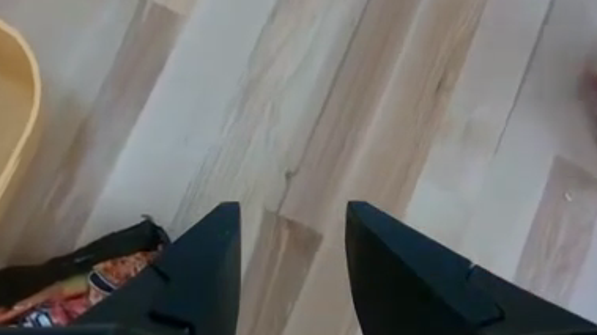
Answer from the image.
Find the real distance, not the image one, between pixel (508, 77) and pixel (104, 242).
It comes to 11.1 inches.
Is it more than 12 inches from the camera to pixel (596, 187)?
yes
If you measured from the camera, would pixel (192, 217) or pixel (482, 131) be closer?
Pixel (192, 217) is nearer.
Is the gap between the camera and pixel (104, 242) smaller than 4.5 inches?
no
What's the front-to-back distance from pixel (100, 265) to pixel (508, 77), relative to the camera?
4.3 inches more distance.
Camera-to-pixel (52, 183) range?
The camera is 10.8 inches from pixel (52, 183).
